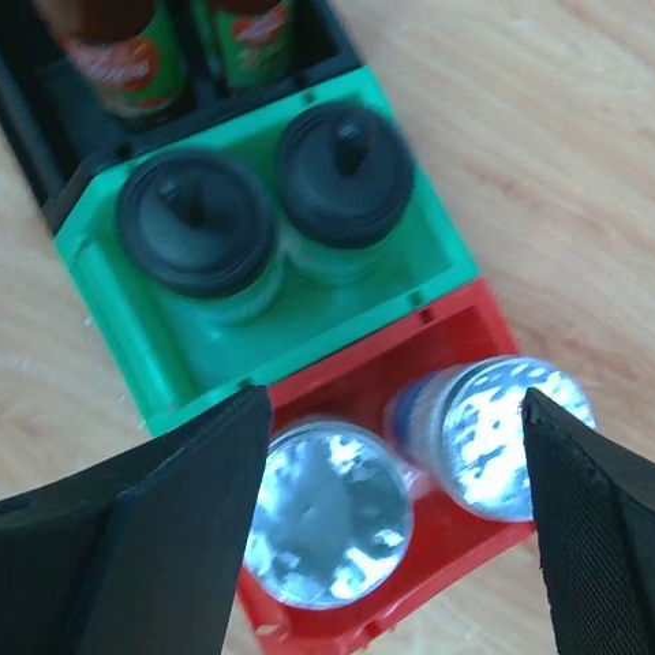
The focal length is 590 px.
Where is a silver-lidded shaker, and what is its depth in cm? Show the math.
Position in the image: (456, 412)
Opposite edges: (443, 487), (530, 358)
Size in the image = √((530 − 443)² + (487 − 358)²) = 156 px
Actual size ≈ 5.5 cm
Depth = focal length × actual size ÷ size in the image = 590 × 5.5 ÷ 156 = 20.8 cm
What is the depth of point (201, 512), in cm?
10.4
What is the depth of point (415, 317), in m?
0.280
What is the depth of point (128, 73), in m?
0.290
